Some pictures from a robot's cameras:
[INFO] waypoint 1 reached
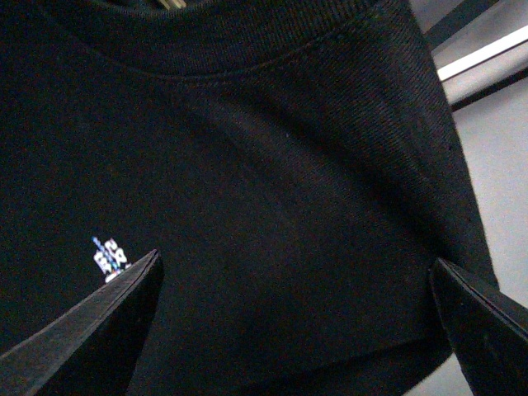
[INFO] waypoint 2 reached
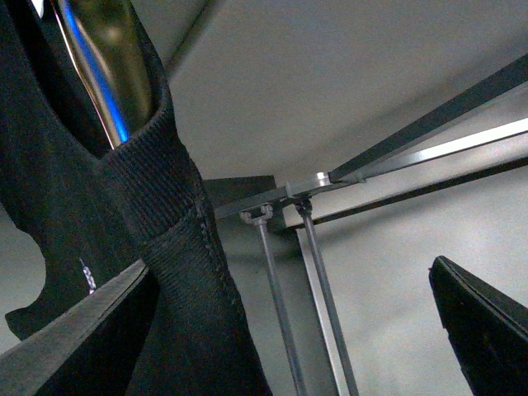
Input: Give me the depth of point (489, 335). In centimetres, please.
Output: 7.8 centimeters, roughly.
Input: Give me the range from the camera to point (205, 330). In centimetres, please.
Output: It's roughly 8.0 centimeters from the lens.
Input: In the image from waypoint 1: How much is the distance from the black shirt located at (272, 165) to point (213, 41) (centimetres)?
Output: Just about 3.9 centimeters.
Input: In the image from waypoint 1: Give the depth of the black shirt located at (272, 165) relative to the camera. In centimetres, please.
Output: Looks like 10.3 centimeters.
